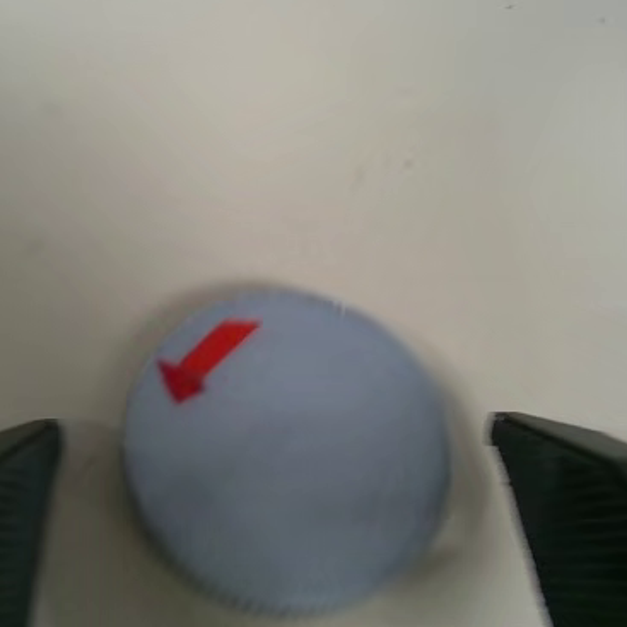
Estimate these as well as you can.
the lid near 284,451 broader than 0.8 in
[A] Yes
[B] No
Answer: [A] Yes
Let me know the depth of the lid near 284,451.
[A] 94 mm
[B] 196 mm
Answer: [A] 94 mm
